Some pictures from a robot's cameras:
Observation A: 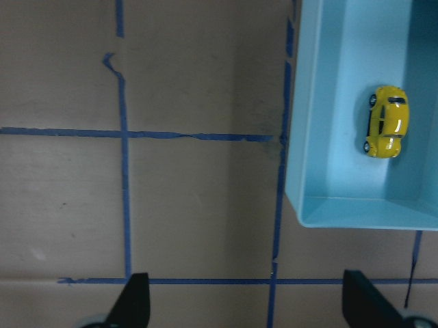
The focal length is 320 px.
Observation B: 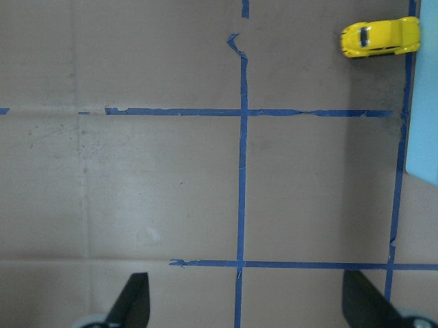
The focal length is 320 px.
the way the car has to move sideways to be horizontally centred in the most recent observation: left.
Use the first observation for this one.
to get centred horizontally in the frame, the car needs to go left.
